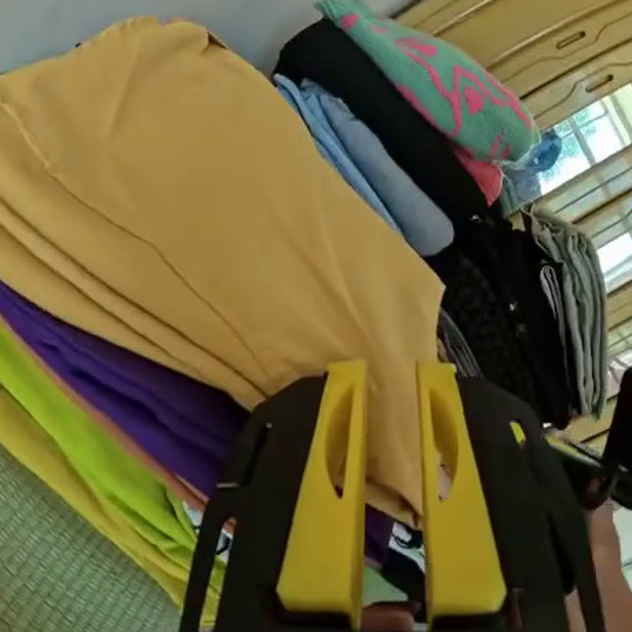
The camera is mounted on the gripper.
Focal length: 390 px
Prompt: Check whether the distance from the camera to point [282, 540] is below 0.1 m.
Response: yes

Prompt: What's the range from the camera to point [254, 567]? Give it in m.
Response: It's about 0.064 m away.

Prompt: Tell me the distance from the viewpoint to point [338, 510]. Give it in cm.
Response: Its depth is about 7.4 cm.

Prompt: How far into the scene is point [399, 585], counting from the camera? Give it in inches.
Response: I'd estimate 10.3 in.

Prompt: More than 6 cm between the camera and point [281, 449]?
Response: yes

